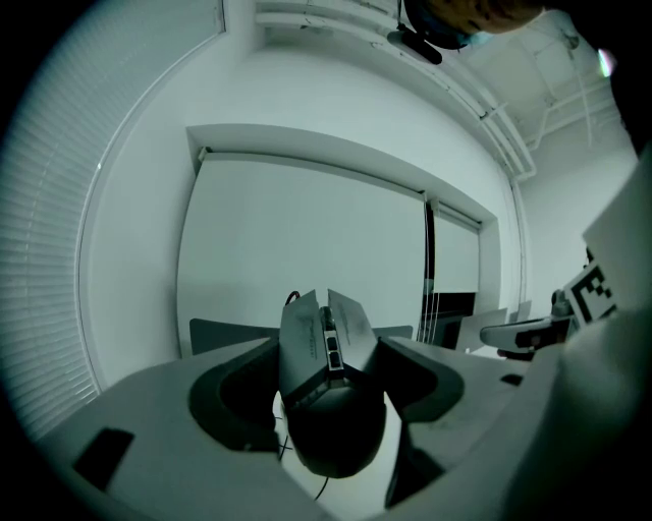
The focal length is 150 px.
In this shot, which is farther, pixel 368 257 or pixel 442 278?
pixel 442 278

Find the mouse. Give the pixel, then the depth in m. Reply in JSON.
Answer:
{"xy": [328, 383], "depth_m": 0.078}

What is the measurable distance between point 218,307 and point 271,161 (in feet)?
2.32

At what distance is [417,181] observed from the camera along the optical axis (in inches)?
30.04

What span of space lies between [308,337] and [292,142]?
78.8cm

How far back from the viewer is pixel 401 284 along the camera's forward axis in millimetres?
754

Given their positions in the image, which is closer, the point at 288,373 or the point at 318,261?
the point at 288,373

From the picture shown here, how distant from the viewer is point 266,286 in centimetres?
60.2

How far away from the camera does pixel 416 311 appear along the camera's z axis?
30.37 inches

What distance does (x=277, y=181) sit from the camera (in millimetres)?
635

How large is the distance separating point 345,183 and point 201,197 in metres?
0.69

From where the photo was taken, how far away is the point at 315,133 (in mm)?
542

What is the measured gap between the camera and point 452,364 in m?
0.05

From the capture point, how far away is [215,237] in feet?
1.84

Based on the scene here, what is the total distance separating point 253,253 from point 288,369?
1.965 ft

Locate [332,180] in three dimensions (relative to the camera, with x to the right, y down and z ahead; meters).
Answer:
(0.025, -0.397, 0.697)

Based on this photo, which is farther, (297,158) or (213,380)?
(297,158)

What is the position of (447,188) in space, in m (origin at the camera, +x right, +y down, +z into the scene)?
(0.749, -0.456, 0.757)
